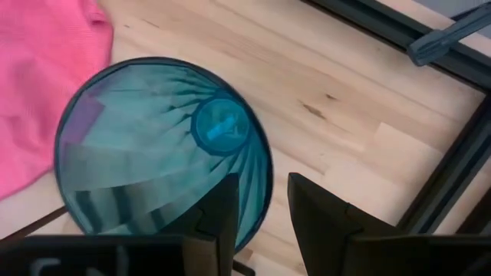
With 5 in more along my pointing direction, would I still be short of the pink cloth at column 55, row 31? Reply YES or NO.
YES.
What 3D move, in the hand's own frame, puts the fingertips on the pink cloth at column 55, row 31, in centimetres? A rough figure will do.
You'd move 20 cm to the left, 7 cm up and 17 cm forward.
